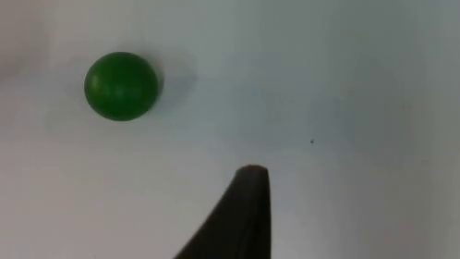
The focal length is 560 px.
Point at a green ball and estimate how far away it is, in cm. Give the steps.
Position in the image: (121, 85)
Edge pixels: (96, 111), (147, 60)
Apparent size = sqrt((147 - 96)^2 + (111 - 60)^2) = 72 px
Physical size ≈ 4.4 cm
Distance from the camera = focal length * physical size / apparent size = 560 * 4.4 / 72 = 34.2 cm
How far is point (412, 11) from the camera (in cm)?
39.3
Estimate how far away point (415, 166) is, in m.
0.364
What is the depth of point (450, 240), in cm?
35.0
